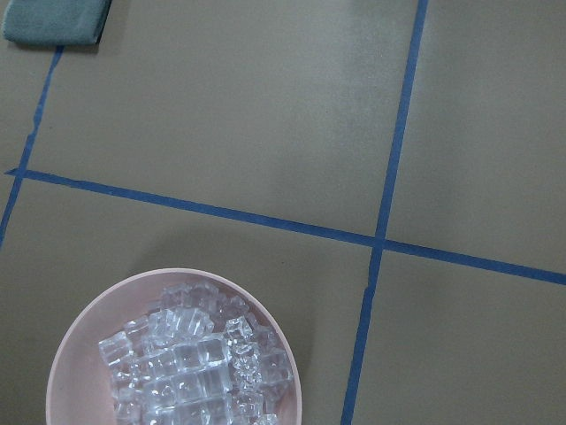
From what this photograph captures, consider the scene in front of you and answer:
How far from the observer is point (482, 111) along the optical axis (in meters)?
0.417

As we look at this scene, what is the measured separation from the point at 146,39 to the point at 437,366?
46.7cm

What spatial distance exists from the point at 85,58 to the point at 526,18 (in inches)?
19.30

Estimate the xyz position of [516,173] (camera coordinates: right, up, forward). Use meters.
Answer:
(0.230, 0.037, 0.403)

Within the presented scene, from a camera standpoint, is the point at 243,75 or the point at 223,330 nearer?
the point at 223,330

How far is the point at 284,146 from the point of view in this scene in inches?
17.08

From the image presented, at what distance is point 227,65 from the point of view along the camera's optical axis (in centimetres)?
45.6

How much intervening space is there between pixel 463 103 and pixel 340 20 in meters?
0.160

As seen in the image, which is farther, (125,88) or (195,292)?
(125,88)

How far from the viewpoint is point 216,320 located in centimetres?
35.8

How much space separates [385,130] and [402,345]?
215mm

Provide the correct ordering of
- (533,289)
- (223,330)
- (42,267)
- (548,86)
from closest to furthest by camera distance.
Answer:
1. (223,330)
2. (533,289)
3. (548,86)
4. (42,267)

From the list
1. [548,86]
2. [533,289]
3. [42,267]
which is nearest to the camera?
[533,289]

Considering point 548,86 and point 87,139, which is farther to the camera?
point 87,139

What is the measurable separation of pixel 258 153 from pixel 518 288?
287 millimetres

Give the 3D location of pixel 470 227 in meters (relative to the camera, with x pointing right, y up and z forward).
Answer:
(0.182, -0.016, 0.400)

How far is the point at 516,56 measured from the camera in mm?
422

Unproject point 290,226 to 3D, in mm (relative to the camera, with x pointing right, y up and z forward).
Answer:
(7, -15, 420)

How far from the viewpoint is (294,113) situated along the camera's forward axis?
0.438 meters

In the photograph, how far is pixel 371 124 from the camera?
0.427 m

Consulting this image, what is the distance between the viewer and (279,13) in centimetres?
45.9

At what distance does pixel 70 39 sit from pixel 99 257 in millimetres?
253

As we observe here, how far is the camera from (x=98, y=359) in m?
0.368
